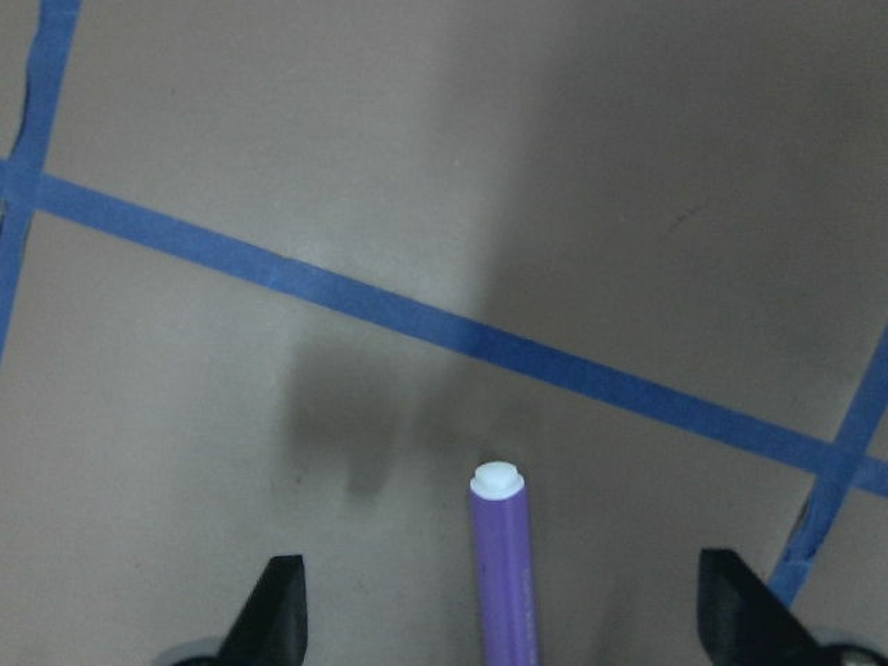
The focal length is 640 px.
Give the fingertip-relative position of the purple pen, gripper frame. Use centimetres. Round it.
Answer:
right: 0, then up: 0, then forward: 2
